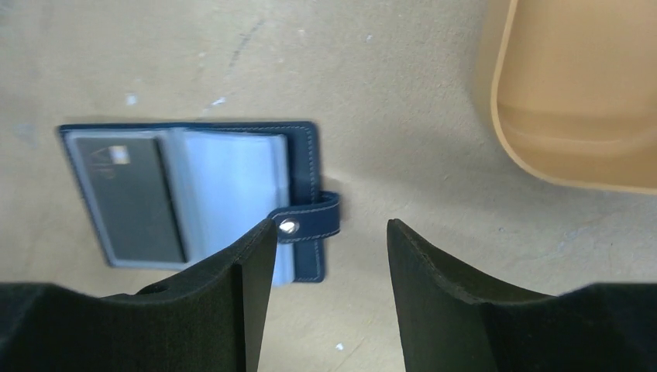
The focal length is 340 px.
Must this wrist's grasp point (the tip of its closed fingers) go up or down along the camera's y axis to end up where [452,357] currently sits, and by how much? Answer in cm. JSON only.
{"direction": "down", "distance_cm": 1.9}

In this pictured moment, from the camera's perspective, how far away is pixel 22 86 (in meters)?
0.199

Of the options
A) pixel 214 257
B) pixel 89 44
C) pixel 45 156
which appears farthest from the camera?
pixel 45 156

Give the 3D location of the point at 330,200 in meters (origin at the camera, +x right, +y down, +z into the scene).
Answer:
(-0.002, 0.005, 0.186)

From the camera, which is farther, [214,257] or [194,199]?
[194,199]

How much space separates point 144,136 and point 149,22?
60 millimetres

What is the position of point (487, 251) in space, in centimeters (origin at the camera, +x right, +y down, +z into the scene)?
(8.8, 3.5, 19.4)

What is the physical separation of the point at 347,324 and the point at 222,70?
7.04 inches

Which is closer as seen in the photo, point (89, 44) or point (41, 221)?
point (89, 44)

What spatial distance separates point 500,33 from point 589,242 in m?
0.134

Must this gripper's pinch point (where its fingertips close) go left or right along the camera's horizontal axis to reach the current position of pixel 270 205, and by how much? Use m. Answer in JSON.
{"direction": "left", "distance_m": 0.035}

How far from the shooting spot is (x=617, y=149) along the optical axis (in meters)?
0.155

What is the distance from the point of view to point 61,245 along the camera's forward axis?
0.247 meters

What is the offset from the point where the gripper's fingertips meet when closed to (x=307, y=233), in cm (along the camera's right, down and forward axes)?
(-1.3, 0.7, 3.2)

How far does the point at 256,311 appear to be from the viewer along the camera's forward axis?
0.366ft

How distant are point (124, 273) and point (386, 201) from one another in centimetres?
20.2

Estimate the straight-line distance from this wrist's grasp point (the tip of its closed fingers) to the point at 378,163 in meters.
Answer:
0.052

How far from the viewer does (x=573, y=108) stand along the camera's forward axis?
0.153m

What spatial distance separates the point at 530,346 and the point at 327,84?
14.9cm

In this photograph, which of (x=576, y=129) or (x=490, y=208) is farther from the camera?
(x=490, y=208)

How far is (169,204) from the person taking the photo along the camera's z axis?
204 mm

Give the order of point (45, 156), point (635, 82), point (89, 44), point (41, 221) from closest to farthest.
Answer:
point (635, 82)
point (89, 44)
point (45, 156)
point (41, 221)

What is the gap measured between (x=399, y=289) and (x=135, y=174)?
0.549ft

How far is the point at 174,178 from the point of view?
0.196 meters

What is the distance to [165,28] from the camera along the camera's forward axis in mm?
173

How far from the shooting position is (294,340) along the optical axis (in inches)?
9.73

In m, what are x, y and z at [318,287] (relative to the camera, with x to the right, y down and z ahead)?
(-0.011, 0.064, 0.224)
